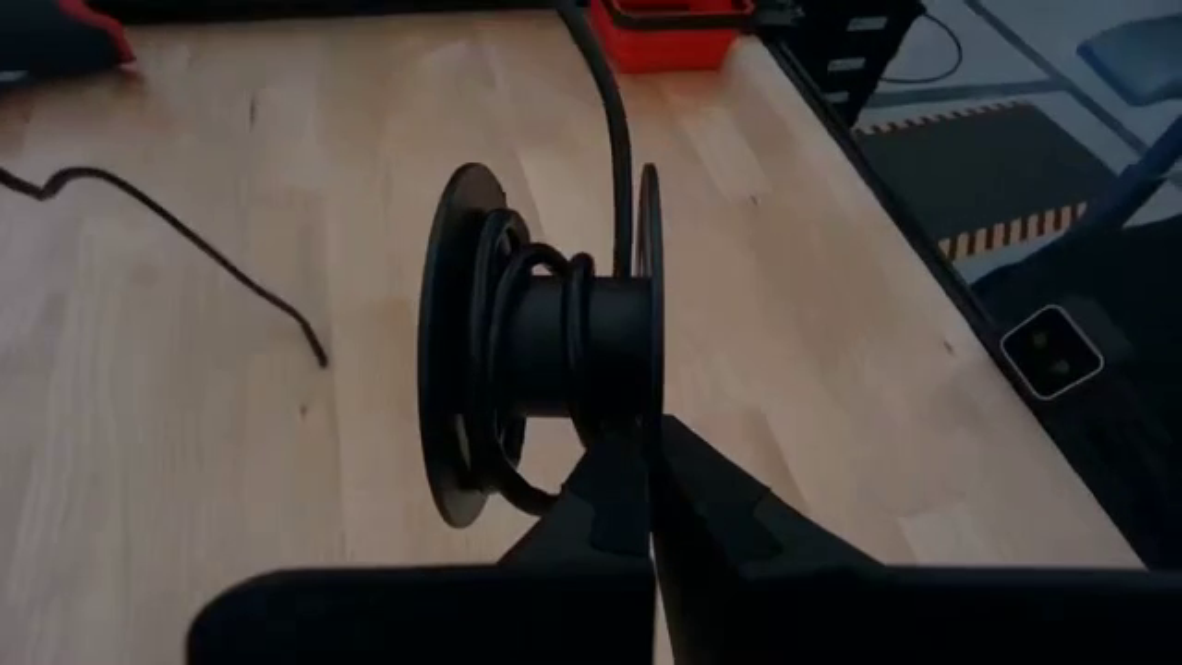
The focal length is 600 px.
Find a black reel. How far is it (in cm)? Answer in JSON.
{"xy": [540, 342], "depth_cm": 11.1}
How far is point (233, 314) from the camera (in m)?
0.32
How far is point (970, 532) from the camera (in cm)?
29.9
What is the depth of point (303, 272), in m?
0.34
